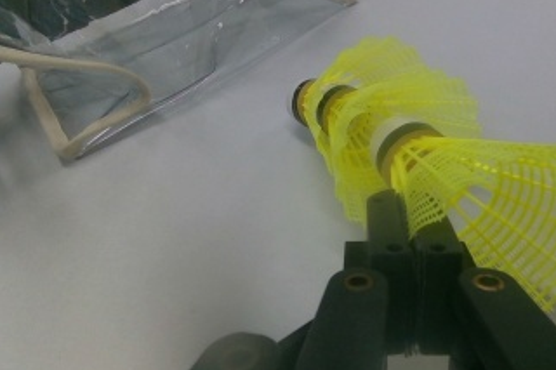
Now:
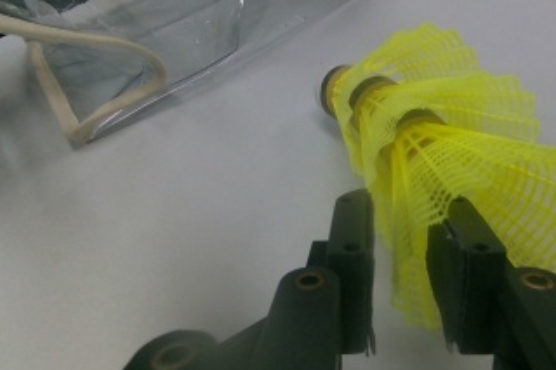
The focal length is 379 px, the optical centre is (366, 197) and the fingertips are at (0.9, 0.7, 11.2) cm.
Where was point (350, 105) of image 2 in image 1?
[317, 115]
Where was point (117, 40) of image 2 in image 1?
[105, 65]
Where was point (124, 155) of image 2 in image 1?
[111, 169]
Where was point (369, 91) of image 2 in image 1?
[332, 100]
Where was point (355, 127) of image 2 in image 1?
[327, 135]
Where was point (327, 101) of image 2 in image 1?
[299, 113]
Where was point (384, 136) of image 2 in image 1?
[341, 140]
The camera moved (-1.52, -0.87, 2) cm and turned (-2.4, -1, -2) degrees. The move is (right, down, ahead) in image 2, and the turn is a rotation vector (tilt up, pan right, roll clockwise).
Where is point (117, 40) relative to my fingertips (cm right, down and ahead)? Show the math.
Match in image 1: (105, 65)
Lens distortion: small
Without the rotation = (105, 65) rotated by (2.4, 1, 2) degrees = (116, 40)
Parallax in x = 116 - 117 = -1 px, too small to triangulate
Depth by eye ≈ 20.0 cm
Right of the camera ≈ -13.3 cm
Down from the camera ≈ -8.4 cm
From the fingertips = (right, down, depth) - fingertips = (-13.3, -8.4, 20.0) - (0.9, 0.7, 11.2) = (-14.2, -9.1, 8.8) cm
Between the fingers? no
